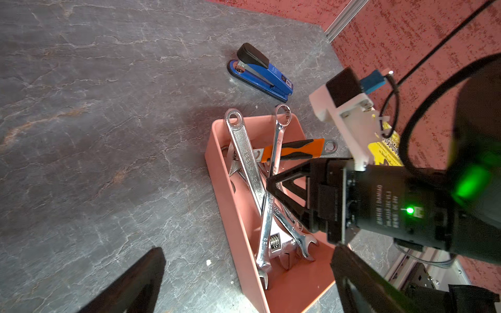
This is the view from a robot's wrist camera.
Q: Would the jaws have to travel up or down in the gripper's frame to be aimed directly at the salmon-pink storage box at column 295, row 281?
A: Down
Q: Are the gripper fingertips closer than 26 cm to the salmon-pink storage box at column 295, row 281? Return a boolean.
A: True
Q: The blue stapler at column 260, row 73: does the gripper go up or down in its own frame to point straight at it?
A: Up
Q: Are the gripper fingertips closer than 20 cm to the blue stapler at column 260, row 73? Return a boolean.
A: False
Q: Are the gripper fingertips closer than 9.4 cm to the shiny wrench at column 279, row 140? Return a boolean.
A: False
